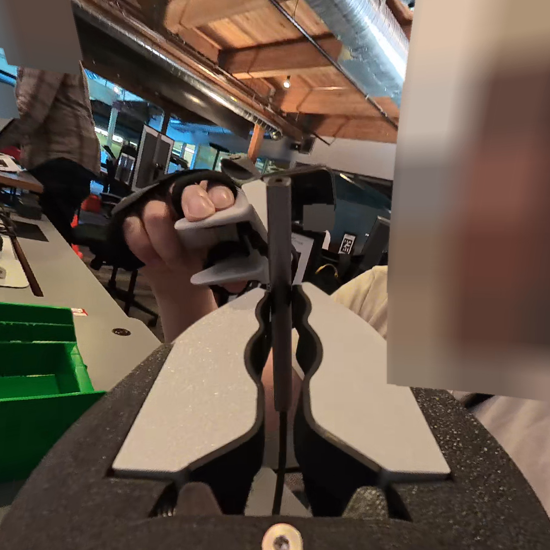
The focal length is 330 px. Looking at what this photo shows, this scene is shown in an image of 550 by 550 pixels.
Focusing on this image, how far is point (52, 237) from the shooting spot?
4.353 ft

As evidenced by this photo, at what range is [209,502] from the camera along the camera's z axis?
0.053 m

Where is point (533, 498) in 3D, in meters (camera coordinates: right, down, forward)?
(0.046, 0.040, 0.054)

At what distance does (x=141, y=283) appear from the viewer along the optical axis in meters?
3.261

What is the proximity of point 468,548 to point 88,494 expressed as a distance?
64 mm

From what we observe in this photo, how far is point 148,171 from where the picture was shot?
1767mm

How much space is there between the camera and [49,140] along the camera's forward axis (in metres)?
1.799

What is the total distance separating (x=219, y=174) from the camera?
219 millimetres

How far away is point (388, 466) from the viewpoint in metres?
0.060

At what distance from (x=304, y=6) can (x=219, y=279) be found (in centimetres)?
501.0

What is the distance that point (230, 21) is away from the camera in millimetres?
5294

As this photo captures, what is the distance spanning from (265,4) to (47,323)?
181.04 inches

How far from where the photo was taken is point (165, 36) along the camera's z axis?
549.8cm

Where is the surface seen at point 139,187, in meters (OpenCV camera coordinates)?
(-0.660, -0.404, 1.727)

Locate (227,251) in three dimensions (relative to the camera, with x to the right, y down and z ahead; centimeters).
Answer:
(-3.3, -1.3, 24.2)
